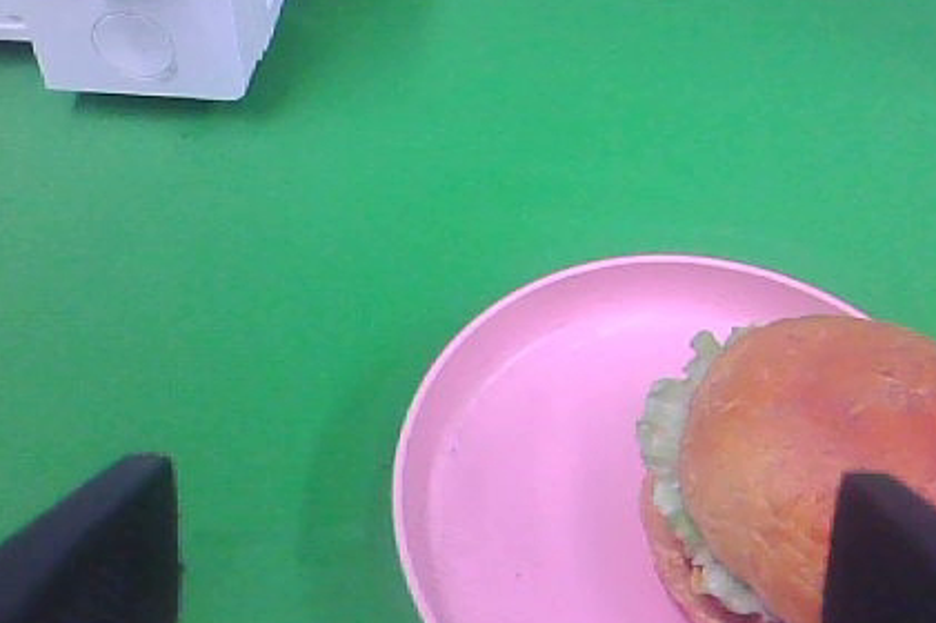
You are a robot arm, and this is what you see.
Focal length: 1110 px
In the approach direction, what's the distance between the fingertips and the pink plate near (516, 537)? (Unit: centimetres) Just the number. 22.2
